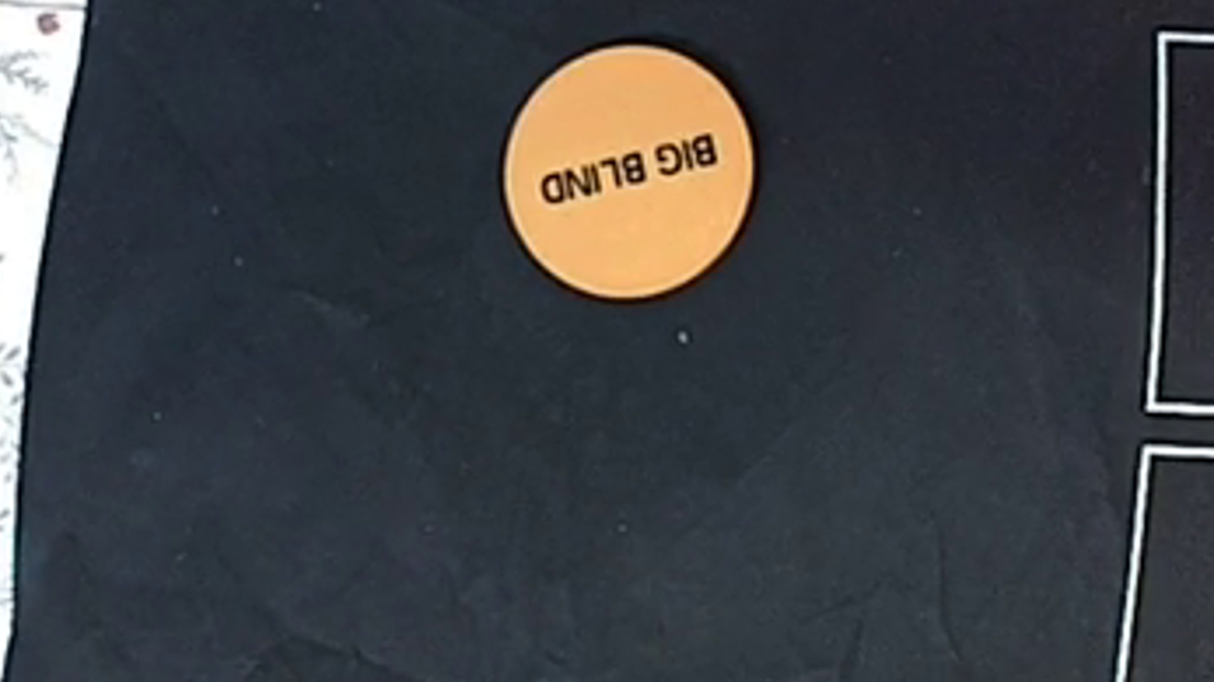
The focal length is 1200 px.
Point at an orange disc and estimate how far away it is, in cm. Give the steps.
Pixel: (631, 173)
Edges: (629, 47), (629, 299)
Size in the image = 299 - 47 = 252 px
Real size ≈ 4.9 cm
Distance = focal length * real size / size in the image = 1200 * 4.9 / 252 = 23.3 cm
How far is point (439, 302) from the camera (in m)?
0.239
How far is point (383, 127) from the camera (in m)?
0.247
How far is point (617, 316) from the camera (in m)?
0.228
